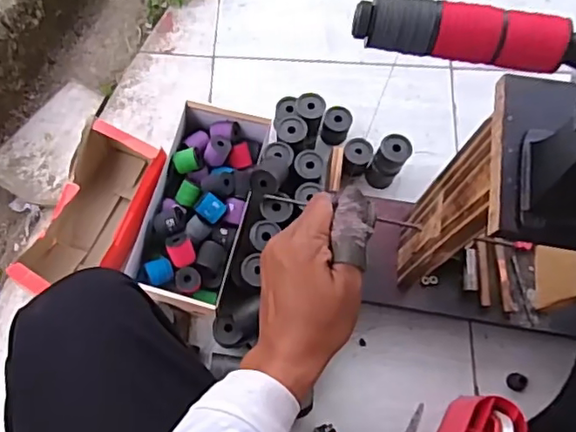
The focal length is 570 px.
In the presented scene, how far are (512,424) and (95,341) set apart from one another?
0.533 metres

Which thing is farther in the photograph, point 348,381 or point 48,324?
point 348,381

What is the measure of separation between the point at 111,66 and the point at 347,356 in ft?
2.110

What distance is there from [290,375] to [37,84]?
0.775m

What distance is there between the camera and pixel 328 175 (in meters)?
0.887

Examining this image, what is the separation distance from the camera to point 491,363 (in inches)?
33.36

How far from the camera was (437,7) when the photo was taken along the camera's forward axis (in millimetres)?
345

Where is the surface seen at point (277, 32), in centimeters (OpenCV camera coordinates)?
(-2.1, -32.5, 100.9)

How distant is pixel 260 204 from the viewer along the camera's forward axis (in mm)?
781

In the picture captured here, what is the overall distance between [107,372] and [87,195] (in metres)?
0.500

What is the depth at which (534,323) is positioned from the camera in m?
0.796

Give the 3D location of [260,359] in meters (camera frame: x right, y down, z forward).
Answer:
(-0.023, 0.112, 0.448)

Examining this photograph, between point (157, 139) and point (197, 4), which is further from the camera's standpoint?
point (197, 4)

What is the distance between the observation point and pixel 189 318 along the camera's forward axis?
0.818 meters

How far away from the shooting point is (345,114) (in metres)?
0.899

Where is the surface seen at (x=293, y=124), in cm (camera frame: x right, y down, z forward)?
(0.5, -13.4, 83.6)

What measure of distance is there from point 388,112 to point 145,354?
2.191 ft

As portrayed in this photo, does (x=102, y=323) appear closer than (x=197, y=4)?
Yes

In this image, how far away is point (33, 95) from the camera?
3.127 ft

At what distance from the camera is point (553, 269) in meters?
0.791

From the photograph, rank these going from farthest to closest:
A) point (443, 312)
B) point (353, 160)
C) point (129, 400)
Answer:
point (353, 160), point (443, 312), point (129, 400)

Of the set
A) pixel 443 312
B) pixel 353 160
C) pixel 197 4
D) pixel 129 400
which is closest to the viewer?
pixel 129 400

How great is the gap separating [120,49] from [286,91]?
318 mm
